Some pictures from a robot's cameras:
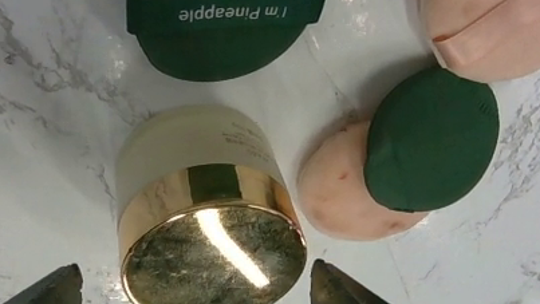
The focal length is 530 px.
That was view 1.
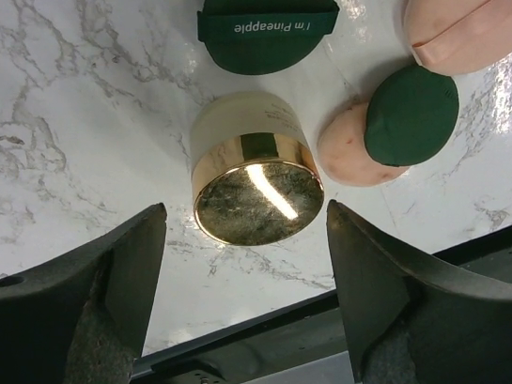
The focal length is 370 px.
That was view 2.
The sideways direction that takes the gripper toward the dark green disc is right.
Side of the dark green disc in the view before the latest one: right.
